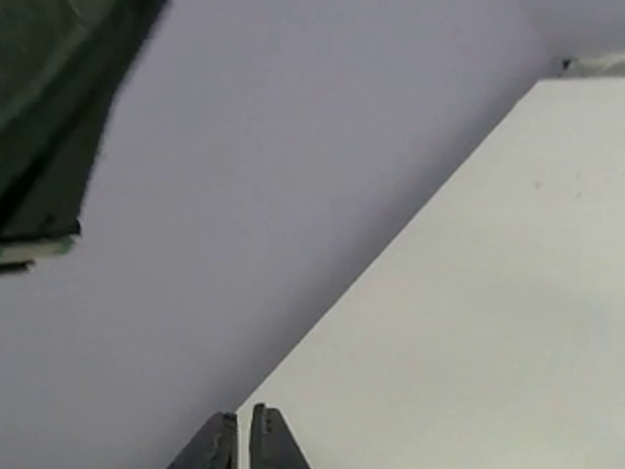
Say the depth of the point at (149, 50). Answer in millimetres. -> 693 millimetres.
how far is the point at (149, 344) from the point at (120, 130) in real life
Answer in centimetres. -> 20 centimetres.
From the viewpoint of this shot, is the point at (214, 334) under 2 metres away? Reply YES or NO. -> YES.
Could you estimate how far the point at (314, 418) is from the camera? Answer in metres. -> 0.63 metres.
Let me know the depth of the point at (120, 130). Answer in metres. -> 0.69 metres.
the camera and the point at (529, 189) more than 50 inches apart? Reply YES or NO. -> NO.
